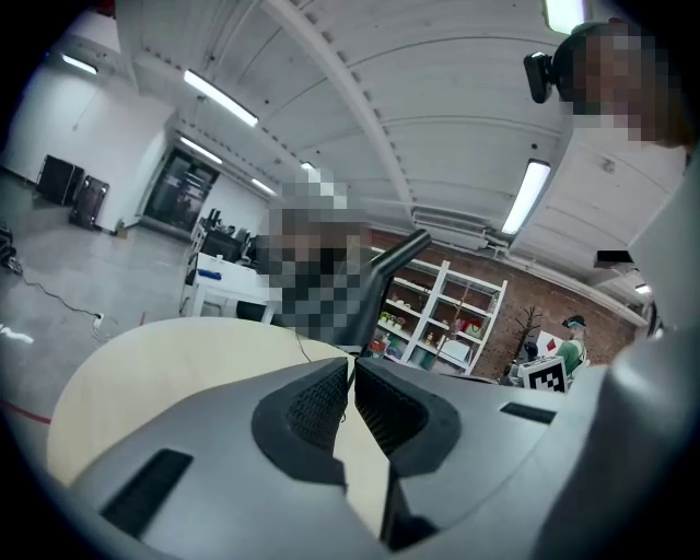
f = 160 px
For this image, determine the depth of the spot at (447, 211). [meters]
2.46 m
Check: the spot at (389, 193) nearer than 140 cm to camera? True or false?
false
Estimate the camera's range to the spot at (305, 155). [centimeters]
265 cm
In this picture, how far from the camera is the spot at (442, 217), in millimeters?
2501 mm
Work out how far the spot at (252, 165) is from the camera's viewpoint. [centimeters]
347 cm
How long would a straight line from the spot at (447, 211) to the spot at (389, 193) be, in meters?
1.12 m
